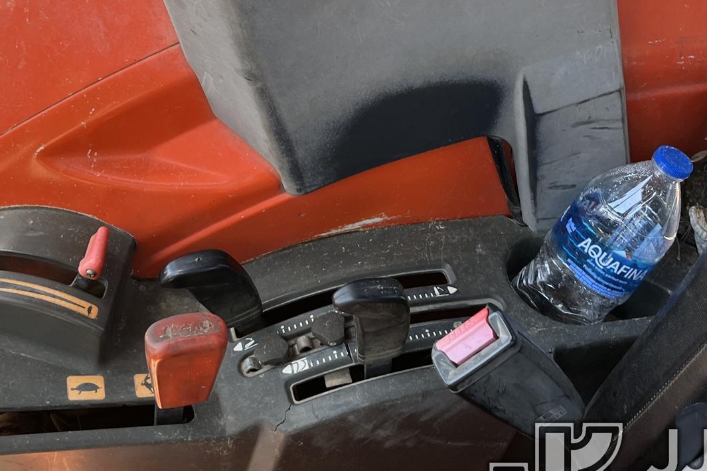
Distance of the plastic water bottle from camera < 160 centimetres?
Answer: yes
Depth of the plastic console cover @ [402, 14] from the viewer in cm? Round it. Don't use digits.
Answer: one hundred eighteen centimetres
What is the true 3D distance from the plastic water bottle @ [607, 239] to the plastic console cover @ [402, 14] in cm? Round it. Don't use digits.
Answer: twenty-six centimetres
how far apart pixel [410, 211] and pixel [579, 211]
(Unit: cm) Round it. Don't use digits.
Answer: fourteen centimetres
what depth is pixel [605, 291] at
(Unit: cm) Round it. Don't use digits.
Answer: one hundred twenty-nine centimetres
